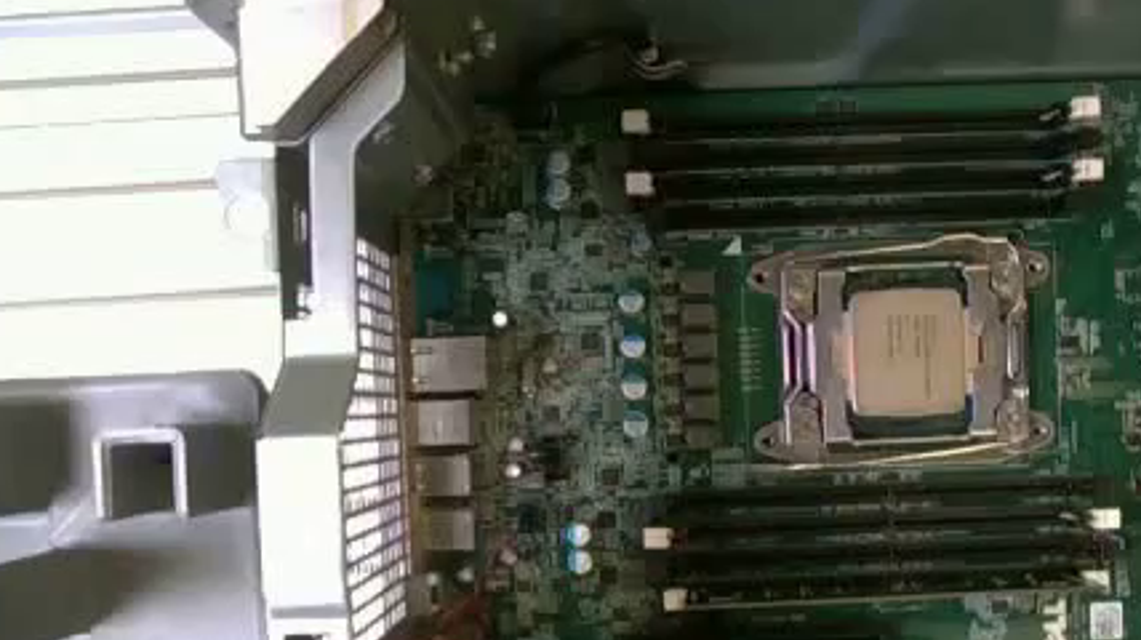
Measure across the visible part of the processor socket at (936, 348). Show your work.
True span ≈ 8.3 cm
Opposite edges: (782, 354), (1027, 346)
Span in pixels = √((1027 - 782)² + (354 - 346)²) = 245 px
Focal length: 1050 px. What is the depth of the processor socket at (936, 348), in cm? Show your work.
Depth = focal length · true span / span in pixels = 1050 · 8.3 / 245 = 35.6 cm
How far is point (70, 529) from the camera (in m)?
0.373
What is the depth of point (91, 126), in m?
0.378
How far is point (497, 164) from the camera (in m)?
0.357
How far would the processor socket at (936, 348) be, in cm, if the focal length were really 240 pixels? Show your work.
Depth = focal length · true span / span in pixels = 240 · 8.3 / 245 = 8.1 cm
